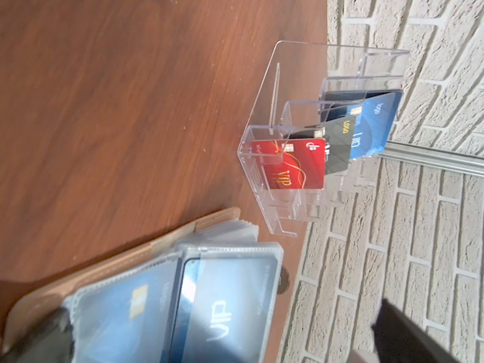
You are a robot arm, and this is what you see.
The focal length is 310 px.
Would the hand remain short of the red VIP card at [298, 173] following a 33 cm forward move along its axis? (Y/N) N
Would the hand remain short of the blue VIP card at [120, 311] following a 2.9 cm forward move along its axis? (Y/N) N
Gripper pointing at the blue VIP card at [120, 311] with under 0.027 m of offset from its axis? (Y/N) N
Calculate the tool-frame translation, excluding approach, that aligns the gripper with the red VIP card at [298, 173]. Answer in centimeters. right by 6.2 cm, down by 5.4 cm
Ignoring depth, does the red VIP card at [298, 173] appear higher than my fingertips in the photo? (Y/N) Y
